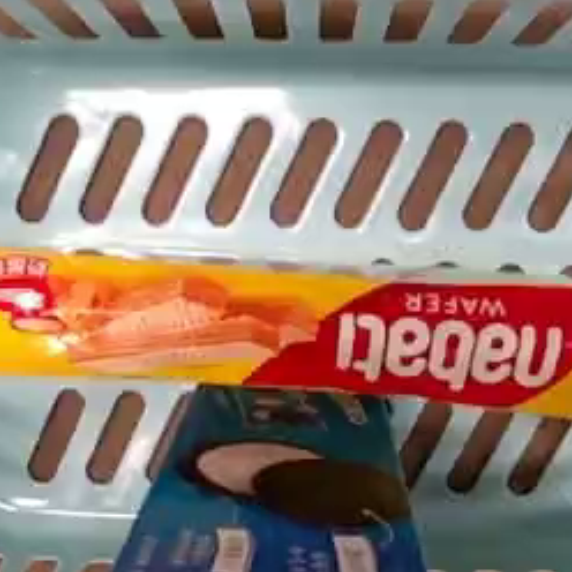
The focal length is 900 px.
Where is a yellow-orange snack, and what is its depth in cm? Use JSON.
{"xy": [568, 351], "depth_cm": 21.4}
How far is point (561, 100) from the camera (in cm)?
29.5
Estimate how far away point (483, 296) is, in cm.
21.2
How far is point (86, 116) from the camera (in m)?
0.30
